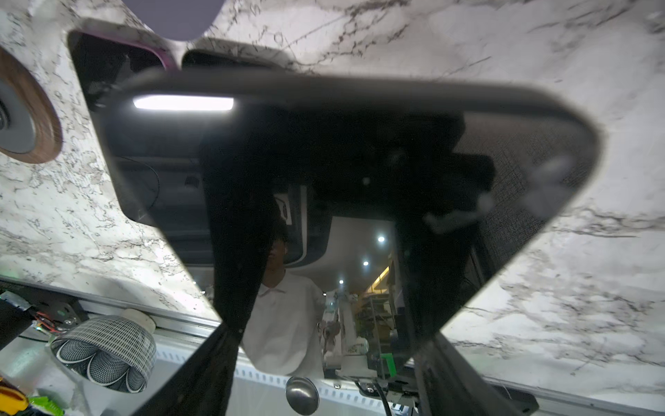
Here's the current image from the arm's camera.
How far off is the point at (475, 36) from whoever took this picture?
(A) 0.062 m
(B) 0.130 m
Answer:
(B)
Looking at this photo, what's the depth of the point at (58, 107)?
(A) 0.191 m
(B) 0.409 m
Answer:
(A)
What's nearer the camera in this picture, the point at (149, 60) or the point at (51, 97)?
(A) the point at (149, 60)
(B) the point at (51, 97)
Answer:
(A)
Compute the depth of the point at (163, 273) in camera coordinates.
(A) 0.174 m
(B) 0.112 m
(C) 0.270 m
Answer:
(C)
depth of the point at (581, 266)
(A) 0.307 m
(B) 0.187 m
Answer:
(B)
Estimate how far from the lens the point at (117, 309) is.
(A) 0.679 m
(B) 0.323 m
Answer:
(B)
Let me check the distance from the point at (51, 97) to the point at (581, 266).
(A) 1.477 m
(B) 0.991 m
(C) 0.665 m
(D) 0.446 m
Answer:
(D)
